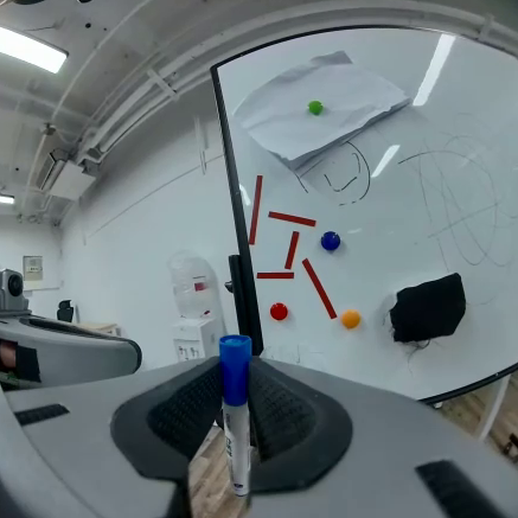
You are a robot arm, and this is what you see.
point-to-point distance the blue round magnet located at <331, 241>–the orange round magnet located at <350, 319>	12.5 cm.
